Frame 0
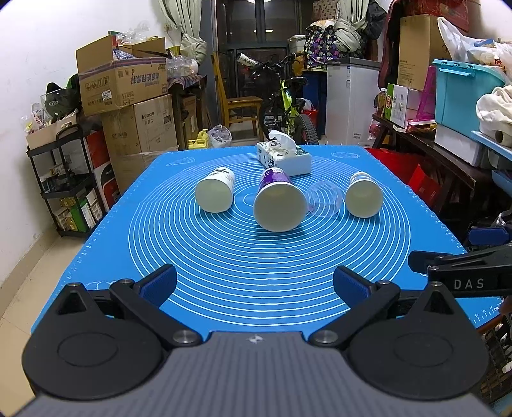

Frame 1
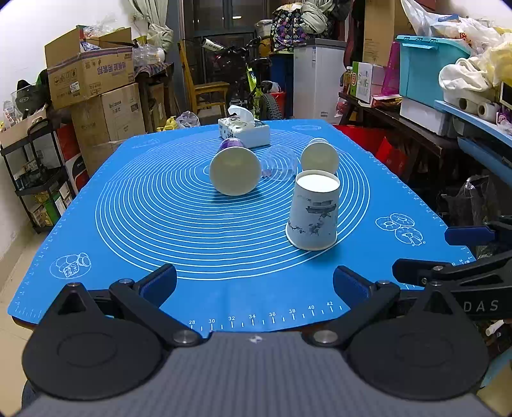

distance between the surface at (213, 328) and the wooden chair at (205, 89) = 88.3 inches
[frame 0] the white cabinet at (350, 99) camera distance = 55.2 inches
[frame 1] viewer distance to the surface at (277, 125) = 27.6 inches
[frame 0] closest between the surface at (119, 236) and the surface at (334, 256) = The surface at (334, 256)
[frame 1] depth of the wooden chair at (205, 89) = 79.4 inches
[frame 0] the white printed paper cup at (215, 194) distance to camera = 15.9 inches
